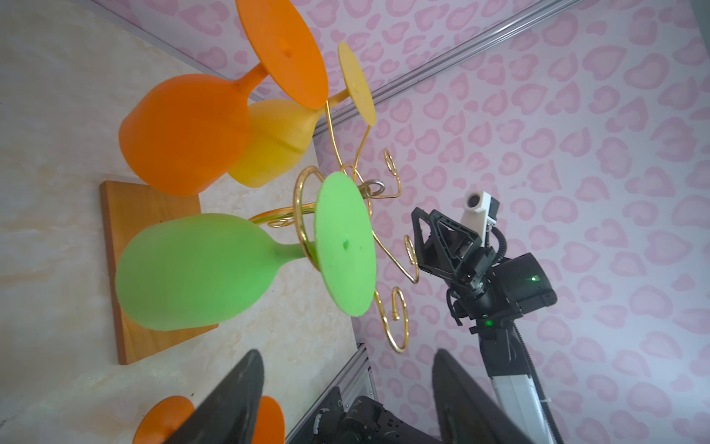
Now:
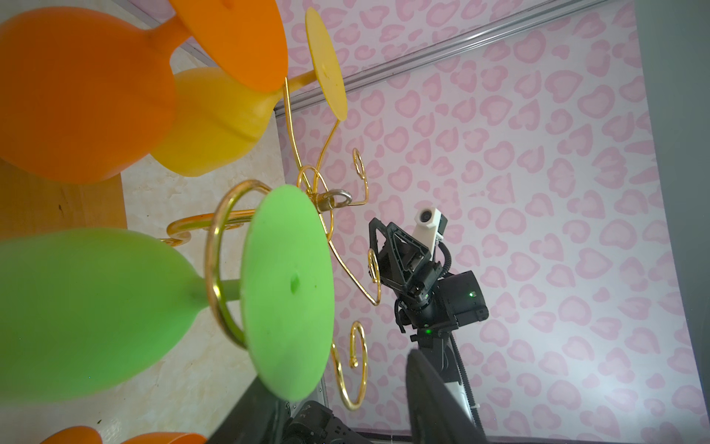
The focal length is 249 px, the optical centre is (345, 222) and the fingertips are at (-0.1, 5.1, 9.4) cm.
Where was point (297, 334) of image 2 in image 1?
[349, 276]
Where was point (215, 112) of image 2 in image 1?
[272, 133]
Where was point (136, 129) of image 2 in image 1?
[226, 150]
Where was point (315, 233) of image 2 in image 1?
[359, 208]
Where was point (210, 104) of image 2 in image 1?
[269, 128]
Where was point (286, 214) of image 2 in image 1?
[339, 192]
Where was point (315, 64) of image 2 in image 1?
[347, 83]
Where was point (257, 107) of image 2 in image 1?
[304, 125]
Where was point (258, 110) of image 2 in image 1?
[304, 127]
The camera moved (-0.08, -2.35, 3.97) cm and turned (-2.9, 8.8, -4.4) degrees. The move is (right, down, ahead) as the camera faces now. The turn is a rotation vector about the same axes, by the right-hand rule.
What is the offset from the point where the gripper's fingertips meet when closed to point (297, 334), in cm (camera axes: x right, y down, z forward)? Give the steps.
Match in image 1: (349, 276)
Lens distortion: small
Corrected for the turn = (349, 276) rotated by (2.9, -8.8, 4.4) degrees = (307, 262)
Shift in y = 262 - 334 = -72 px
Pixels from centre = 262 - 222 = 40 px
Depth = (focal length × move down - pixels from centre × move ahead) / shift = (249 × (-2.35) - 40 × 3.97) / (-72) = (-585.15 - 158.8) / (-72) = -743.95 / (-72) = 10.3 cm
Right of the camera ≈ -2.0 cm
Down from the camera ≈ 4.4 cm
From the fingertips = (right, down, depth) - fingertips = (-2.0, 4.4, 10.3) - (-0.1, 5.1, 9.4) = (-1.9, -0.7, 0.9) cm
Between the fingers? maybe
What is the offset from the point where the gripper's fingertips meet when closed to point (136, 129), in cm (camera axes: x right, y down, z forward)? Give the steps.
Match in image 1: (226, 150)
Lens distortion: small
Corrected for the turn = (226, 150) rotated by (2.9, -8.8, 4.4) degrees = (179, 117)
Shift in x = 179 - 136 = 43 px
Pixels from centre = 179 - 345 = -166 px
Depth = (focal length × move right - pixels from centre × move ahead) / shift = (249 × (-0.08) - (-166) × 3.97) / 43 = (-19.92 - (-659.02)) / 43 = 639.1 / 43 = 14.9 cm
Right of the camera ≈ -12.5 cm
Down from the camera ≈ -5.2 cm
From the fingertips = (right, down, depth) - fingertips = (-12.5, -5.2, 14.9) - (-0.1, 5.1, 9.4) = (-12.4, -10.3, 5.5) cm
Between the fingers? no
